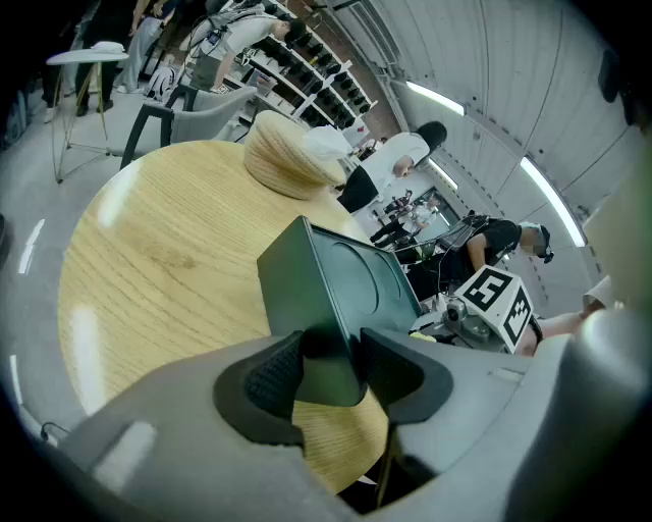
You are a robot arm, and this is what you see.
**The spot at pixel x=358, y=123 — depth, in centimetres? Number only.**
273.4

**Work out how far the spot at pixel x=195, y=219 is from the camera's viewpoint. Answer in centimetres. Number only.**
12.4

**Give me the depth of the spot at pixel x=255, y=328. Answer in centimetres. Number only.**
12.3

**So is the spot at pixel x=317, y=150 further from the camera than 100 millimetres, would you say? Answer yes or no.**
yes

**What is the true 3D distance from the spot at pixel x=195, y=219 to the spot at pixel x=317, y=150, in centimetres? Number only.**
23.2

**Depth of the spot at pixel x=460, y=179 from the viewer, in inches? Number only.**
130.8

